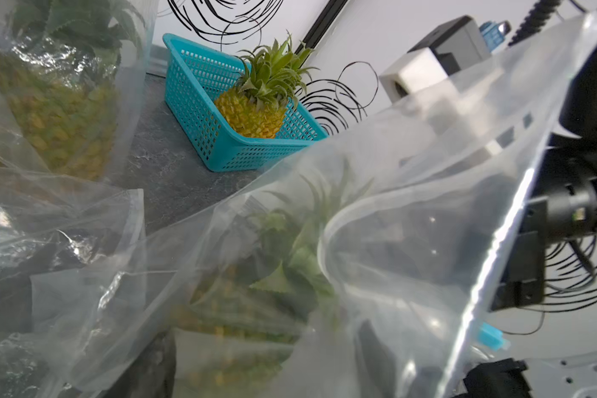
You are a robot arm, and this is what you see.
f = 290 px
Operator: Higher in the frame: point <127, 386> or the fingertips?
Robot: the fingertips
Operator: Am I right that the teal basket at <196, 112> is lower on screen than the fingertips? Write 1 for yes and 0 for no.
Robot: 0
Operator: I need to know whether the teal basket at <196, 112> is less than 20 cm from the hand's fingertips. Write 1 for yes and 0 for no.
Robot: 0
